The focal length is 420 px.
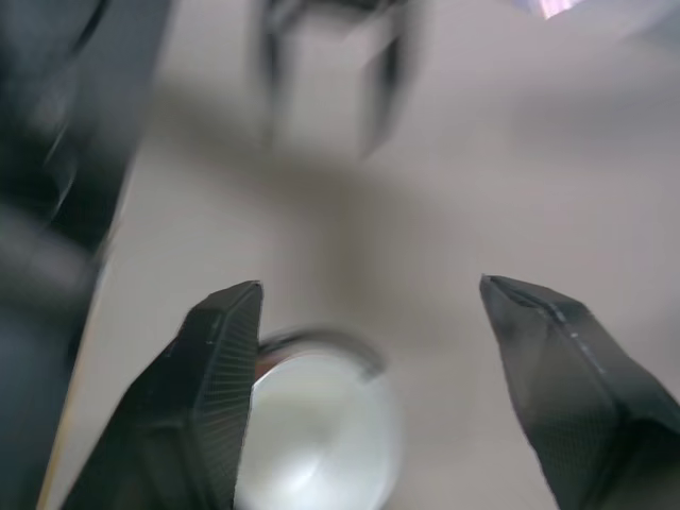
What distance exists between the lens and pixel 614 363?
0.203 feet

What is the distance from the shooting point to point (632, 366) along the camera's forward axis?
61 mm

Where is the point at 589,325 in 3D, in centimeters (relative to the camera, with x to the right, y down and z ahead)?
(4.2, 1.2, 6.8)

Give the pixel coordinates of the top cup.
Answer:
(319, 425)

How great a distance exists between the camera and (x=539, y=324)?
74mm

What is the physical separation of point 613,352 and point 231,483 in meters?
0.07

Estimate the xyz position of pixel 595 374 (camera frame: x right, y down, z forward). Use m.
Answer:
(0.038, 0.018, 0.061)

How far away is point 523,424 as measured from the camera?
0.263 ft

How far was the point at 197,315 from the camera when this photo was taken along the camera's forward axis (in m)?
0.07

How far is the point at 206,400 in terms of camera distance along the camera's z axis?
0.204ft

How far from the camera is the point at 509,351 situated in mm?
86

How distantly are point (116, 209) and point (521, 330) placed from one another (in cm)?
32.5

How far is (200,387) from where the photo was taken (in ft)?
0.20

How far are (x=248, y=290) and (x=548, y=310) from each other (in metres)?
0.06
